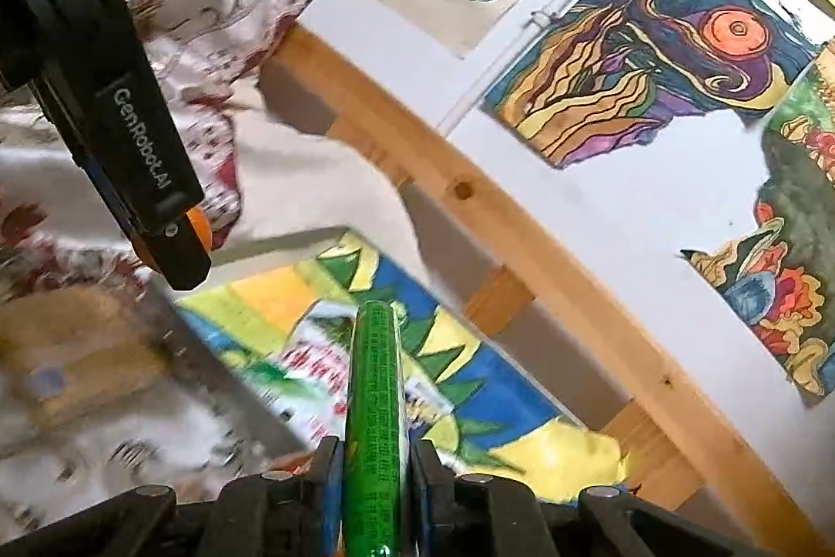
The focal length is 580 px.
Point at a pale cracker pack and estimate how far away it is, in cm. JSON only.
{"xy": [78, 358], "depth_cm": 27.7}
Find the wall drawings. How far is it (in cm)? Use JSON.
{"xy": [640, 38], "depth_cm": 56.3}
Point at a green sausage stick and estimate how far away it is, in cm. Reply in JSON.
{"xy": [375, 423], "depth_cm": 13.8}
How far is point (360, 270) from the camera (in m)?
0.56
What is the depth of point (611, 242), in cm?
59.2
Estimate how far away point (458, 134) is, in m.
0.66
